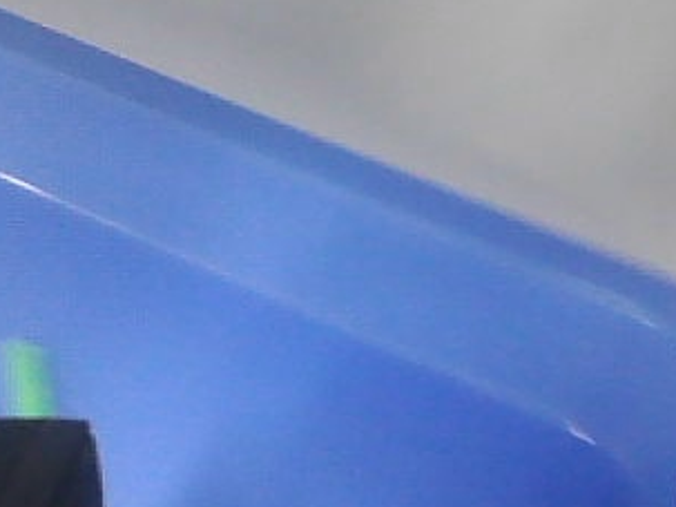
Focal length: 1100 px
Input: Please tell me the depth of the point at x=565, y=278 as seen from the camera.
Output: 21.7cm
Input: From the camera, how far is the point at x=338, y=213?
Output: 23.3cm
Input: distance from camera to the point at x=181, y=161?
Output: 24.4cm
Input: Along the viewing direction, how far away is the point at x=302, y=275?
Output: 24.1cm
Input: what is distance of the point at x=201, y=349 to the camera
Output: 24.0cm
